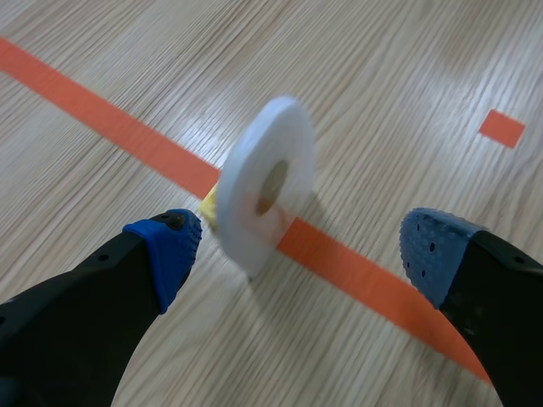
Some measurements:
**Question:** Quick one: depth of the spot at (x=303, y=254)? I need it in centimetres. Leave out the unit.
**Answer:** 16.2

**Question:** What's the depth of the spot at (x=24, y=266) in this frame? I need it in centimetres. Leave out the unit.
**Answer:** 16.8

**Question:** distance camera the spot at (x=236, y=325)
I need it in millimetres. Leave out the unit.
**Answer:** 152

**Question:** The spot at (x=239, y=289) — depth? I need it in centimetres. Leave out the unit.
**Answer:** 15.8

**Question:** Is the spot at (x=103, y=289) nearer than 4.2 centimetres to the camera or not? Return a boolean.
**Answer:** false

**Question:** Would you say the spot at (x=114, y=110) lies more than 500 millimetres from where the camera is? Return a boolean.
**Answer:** false

